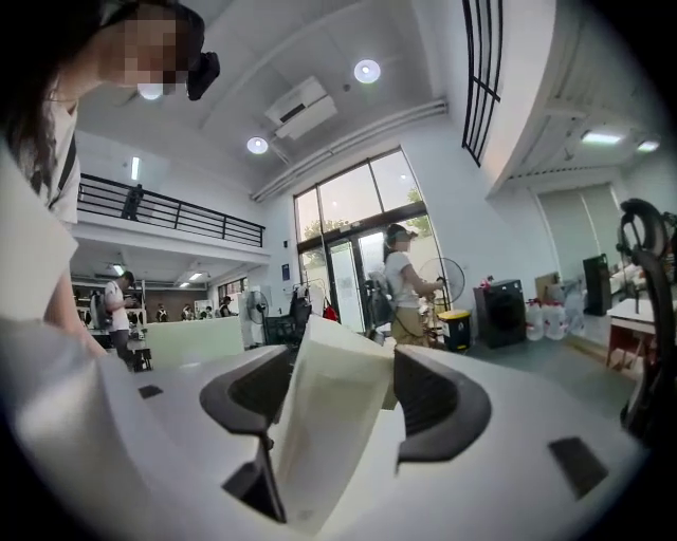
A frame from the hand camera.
Query: farther from camera: the point at (476, 291) than the point at (267, 180)? (yes/no)
Result: No
Query: Distance of the point at (455, 245) from the lens? In centimetres, please. Roughly is fine.
Result: 248
Query: The point at (341, 153) — depth? In centimetres, please. Roughly is fine.
Result: 377
